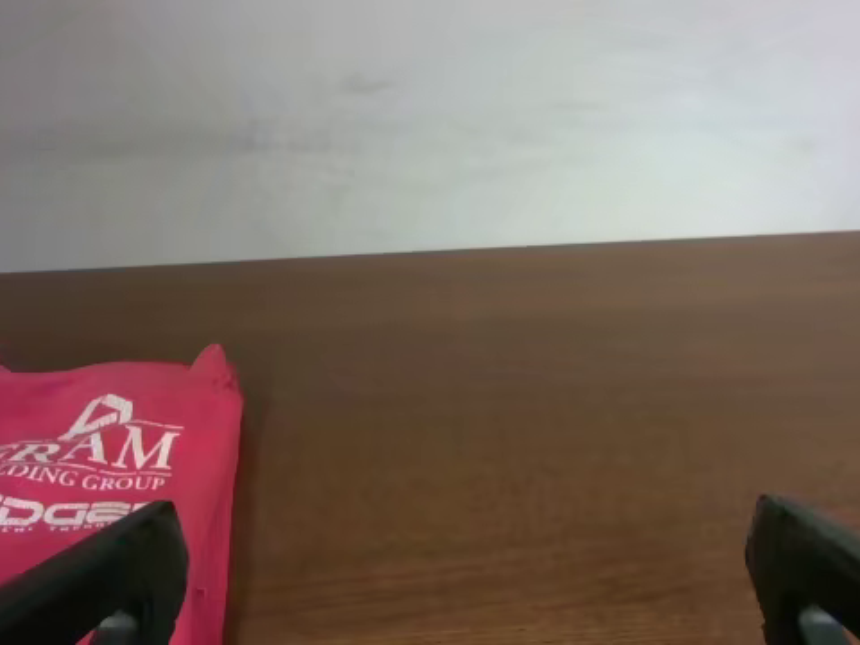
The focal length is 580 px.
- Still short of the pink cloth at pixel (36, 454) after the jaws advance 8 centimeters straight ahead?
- yes
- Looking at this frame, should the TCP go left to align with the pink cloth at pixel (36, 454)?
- yes
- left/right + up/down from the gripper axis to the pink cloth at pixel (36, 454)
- left by 22.5 centimeters, down by 12.0 centimeters
